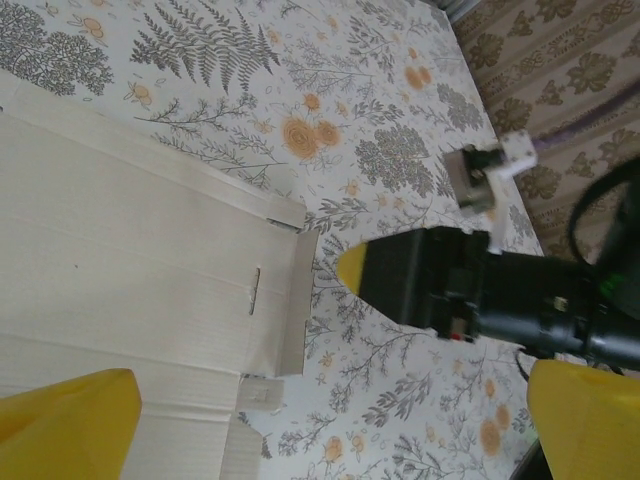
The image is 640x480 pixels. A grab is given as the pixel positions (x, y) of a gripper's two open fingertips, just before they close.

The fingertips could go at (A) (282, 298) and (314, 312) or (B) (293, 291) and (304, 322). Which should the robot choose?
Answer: A

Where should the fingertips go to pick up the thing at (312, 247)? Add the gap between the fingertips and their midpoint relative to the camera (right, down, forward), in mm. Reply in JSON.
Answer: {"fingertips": [[286, 289], [313, 300]], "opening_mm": 29, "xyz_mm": [-20, 47, 335]}

